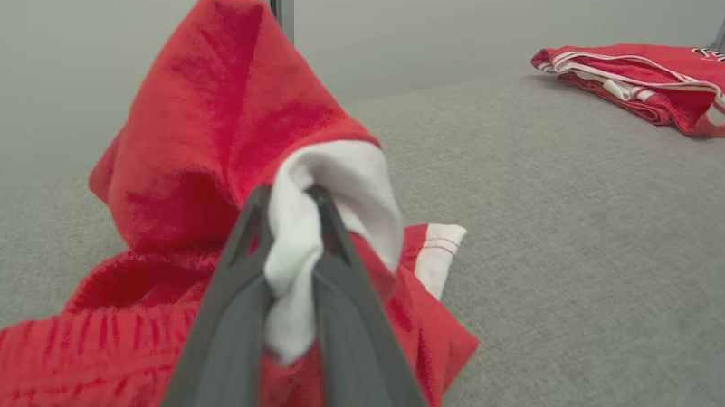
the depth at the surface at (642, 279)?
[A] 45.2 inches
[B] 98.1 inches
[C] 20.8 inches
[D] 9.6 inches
[D] 9.6 inches
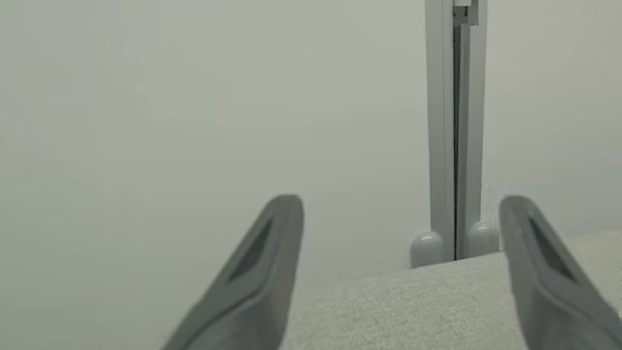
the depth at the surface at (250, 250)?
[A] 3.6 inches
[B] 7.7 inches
[A] 3.6 inches
